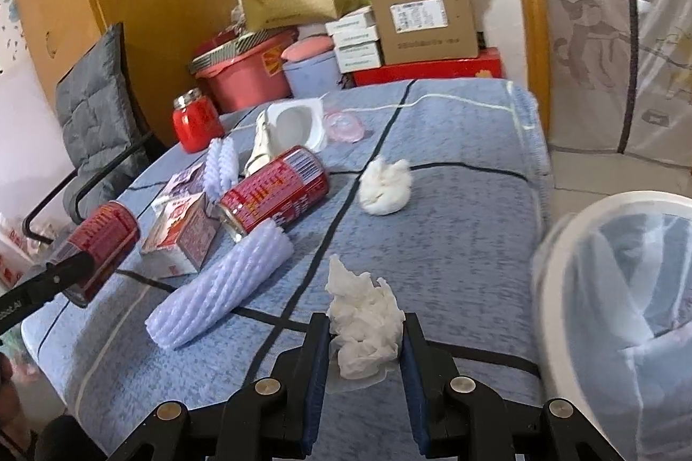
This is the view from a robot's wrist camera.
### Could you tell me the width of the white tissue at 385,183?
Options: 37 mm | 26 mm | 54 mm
37 mm

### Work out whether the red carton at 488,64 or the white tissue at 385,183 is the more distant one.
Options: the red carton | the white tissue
the red carton

